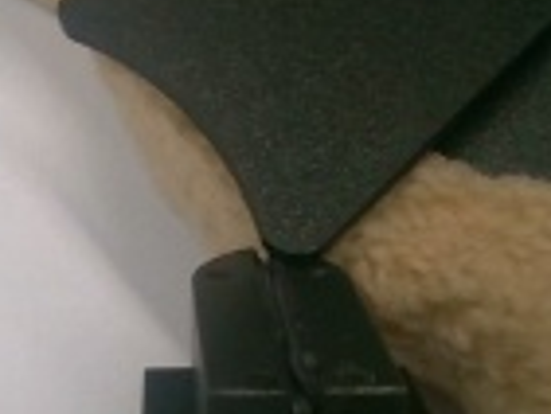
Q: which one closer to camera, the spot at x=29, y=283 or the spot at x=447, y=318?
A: the spot at x=447, y=318
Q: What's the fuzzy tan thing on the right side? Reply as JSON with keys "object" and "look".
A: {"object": "plush or fleecy item, exact type unclear", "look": "tan, soft, fuzzy texture"}
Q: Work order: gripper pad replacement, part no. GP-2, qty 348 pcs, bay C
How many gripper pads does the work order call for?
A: 348 pcs
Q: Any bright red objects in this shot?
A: No, nothing bright red is in view.
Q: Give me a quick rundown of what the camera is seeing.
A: It's a blurry close-up with a flat, dark, round-cornered piece coming down from the top and black gripper fingers at the bottom. Fuzzy tan material shows behind and beside it. The left side is a plain pale surface.
